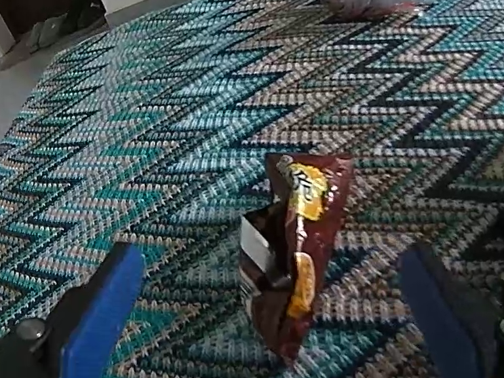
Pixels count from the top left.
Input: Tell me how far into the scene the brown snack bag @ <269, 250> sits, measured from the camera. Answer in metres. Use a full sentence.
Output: Seen from the camera, the brown snack bag @ <269, 250> lies at a depth of 0.171 m.
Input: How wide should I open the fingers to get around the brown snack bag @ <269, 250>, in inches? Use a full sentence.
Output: The brown snack bag @ <269, 250> has a width of 1.6 in.
